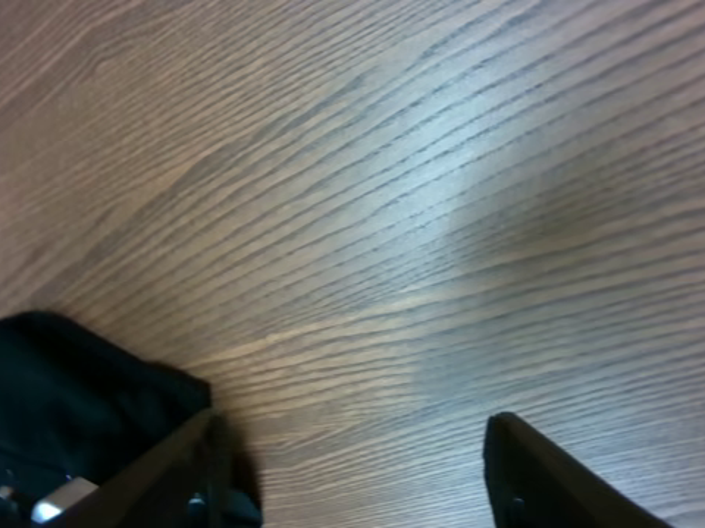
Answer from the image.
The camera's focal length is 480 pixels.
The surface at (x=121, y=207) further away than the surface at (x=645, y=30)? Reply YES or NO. YES
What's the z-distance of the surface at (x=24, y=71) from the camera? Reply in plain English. The surface at (x=24, y=71) sits 31.8 cm from the camera.
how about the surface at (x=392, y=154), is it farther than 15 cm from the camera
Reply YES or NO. YES
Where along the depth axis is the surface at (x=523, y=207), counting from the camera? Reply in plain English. The camera sees the surface at (x=523, y=207) at a depth of 24.7 cm.
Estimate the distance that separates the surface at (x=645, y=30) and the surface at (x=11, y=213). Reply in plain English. Between the surface at (x=645, y=30) and the surface at (x=11, y=213), the distance is 41.6 cm.
